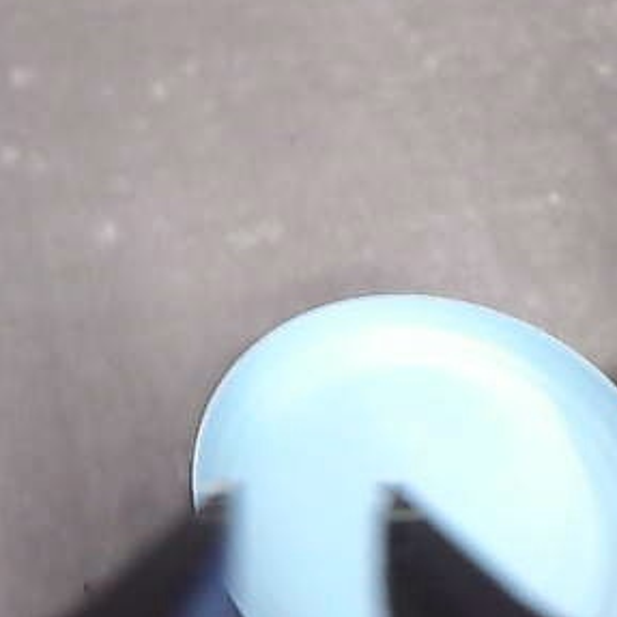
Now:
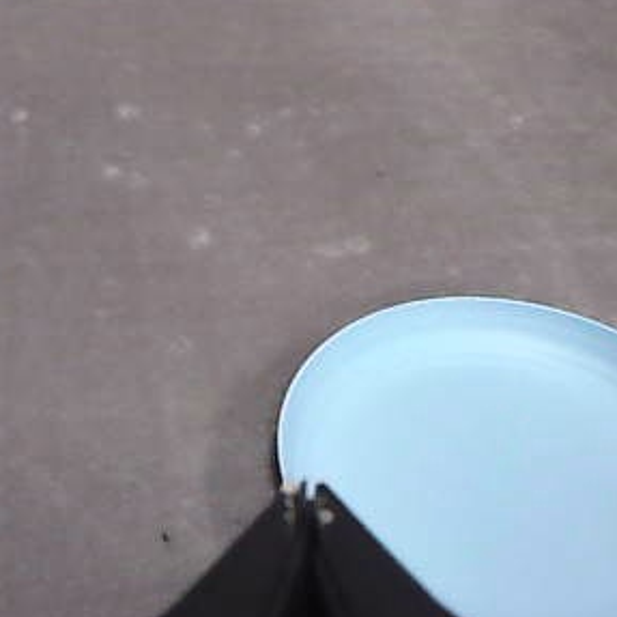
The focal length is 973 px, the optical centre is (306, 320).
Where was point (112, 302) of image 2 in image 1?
[20, 317]
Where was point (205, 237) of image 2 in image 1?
[112, 231]
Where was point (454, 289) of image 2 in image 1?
[369, 274]
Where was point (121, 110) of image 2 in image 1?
[15, 76]
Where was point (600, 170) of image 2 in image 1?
[516, 120]
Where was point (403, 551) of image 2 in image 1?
[321, 580]
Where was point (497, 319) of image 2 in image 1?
[410, 317]
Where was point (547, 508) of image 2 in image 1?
[458, 520]
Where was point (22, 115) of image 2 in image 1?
out of view
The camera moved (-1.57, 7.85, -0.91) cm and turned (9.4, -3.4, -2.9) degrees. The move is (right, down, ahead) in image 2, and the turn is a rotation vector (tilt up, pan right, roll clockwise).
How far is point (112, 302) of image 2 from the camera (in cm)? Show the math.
Match in image 1: (20, 317)
Lens distortion: small
With the camera's turn undone = (20, 317) rotated by (-9.4, 3.4, 2.9) degrees = (75, 464)
Shift in y = 464 − 302 = 162 px
Pixels from centre = 464 − 320 = 144 px
Depth = (focal length × move down − pixels from centre × move ahead) ÷ shift = (973 × 7.85 − 144 × (-0.91)) ÷ 162 = (7638.05 − (-131.04)) ÷ 162 = 7769.09 ÷ 162 = 48.0 cm
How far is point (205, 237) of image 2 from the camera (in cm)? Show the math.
Match in image 1: (112, 231)
Lens distortion: small
With the camera's turn undone = (112, 231) rotated by (-9.4, 3.4, 2.9) degrees = (173, 383)
Shift in y = 383 − 237 = 146 px
Pixels from centre = 383 − 320 = 63 px
Depth = (focal length × move down − pixels from centre × move ahead) ÷ shift = (973 × 7.85 − 63 × (-0.91)) ÷ 146 = (7638.05 − (-57.33)) ÷ 146 = 7695.38 ÷ 146 = 52.7 cm
